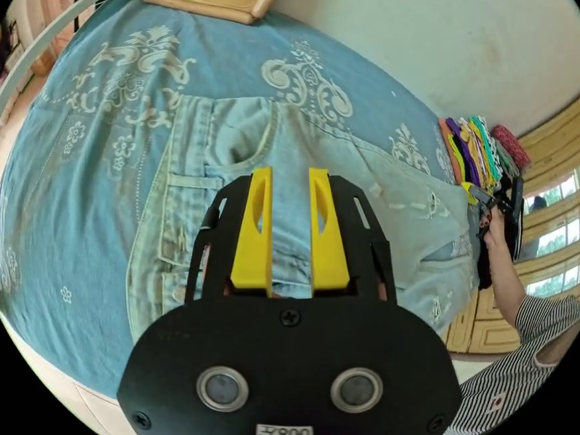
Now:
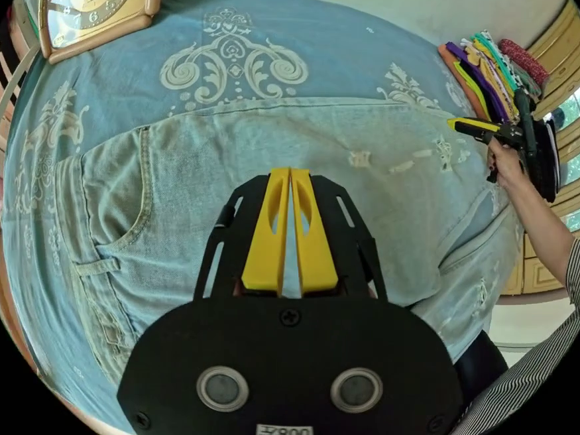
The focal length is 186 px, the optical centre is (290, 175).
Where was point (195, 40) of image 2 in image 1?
[285, 56]
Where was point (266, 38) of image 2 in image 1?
[331, 78]
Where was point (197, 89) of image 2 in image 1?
[288, 93]
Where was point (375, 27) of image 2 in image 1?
[397, 92]
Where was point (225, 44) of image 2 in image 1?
[305, 69]
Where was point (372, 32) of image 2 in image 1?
[395, 95]
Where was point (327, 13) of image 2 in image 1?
[369, 72]
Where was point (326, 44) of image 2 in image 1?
[365, 96]
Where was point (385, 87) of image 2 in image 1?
[394, 137]
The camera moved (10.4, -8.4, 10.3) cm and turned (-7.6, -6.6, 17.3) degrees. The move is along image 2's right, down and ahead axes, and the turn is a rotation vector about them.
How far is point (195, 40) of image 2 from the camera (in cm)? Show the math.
Match in image 1: (285, 56)
Lens distortion: too large to triangulate
Estimated depth: about 24.3 cm
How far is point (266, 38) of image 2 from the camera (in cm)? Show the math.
Match in image 1: (331, 78)
Lens distortion: too large to triangulate
Estimated depth: about 27.5 cm
